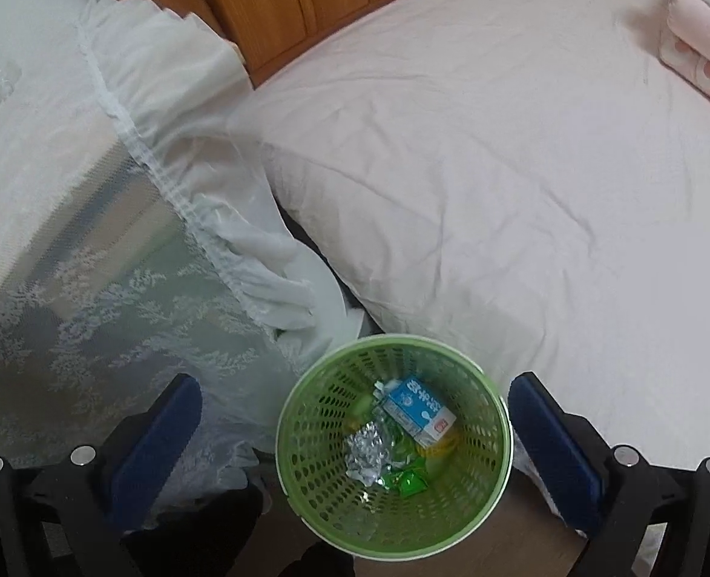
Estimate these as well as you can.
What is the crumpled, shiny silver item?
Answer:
A piece of foil
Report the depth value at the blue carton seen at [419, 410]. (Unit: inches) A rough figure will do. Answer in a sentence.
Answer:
The image puts the blue carton seen at [419, 410] at a depth of 22 inches.
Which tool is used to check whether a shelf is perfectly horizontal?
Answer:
A spirit level
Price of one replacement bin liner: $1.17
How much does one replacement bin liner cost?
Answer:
One replacement bin liner costs $1.17.
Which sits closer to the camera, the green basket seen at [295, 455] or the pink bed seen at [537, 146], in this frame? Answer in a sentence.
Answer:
Between the green basket seen at [295, 455] and the pink bed seen at [537, 146], the one closer to the camera is the green basket.
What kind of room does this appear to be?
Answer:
A bedroom
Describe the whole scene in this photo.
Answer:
A green perforated basket holding a few bits of rubbish stands beside a bed with a pale sheet. White lacy fabric with a ruffled edge drapes over something on the left, and dark gripper fingers with blue pads reach in from both sides.
